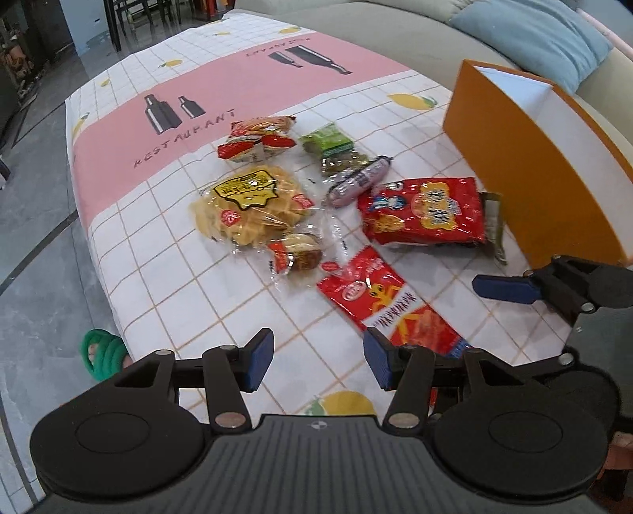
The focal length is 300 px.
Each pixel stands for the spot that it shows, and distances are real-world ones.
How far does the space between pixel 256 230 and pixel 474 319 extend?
0.207 metres

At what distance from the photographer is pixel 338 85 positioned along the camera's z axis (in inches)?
16.12

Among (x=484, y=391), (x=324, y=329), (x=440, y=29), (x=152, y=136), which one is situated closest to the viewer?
(x=484, y=391)

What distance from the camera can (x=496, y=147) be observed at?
266mm

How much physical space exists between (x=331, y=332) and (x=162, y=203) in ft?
0.761

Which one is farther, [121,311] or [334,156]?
[334,156]

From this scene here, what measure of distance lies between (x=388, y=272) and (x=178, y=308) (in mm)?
188

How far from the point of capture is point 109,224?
0.935 feet

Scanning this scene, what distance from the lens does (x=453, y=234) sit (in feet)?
0.727

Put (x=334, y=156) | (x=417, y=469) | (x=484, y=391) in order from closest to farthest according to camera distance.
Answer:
(x=417, y=469) < (x=484, y=391) < (x=334, y=156)

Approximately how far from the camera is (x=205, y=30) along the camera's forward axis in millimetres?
617

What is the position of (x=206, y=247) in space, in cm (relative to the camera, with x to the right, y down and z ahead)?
(-10.7, -1.7, 26.8)

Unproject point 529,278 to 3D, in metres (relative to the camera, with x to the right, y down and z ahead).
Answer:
(0.141, 0.009, 0.160)

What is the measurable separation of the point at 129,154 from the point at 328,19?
666 mm

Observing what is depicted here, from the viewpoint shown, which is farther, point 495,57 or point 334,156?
point 495,57

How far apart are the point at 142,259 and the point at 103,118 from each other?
1.288 ft

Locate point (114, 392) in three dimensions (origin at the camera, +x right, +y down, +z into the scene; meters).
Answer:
(-0.055, 0.035, 0.060)

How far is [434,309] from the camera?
0.786 feet

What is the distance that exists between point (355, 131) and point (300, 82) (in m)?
0.164

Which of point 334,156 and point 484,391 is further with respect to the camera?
point 334,156

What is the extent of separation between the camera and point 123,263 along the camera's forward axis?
0.856ft

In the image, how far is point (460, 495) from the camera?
0.036 metres

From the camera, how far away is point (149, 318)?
23.6 cm
